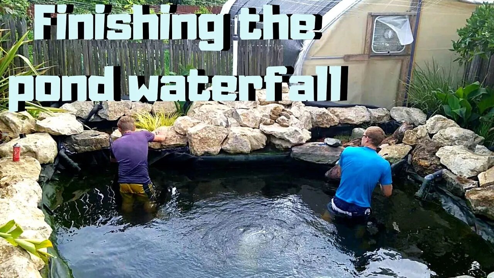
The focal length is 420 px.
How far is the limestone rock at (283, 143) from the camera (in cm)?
587.9
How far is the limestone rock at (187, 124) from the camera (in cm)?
585.2
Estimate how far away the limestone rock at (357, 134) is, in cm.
634.0
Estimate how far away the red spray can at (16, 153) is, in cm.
432.8
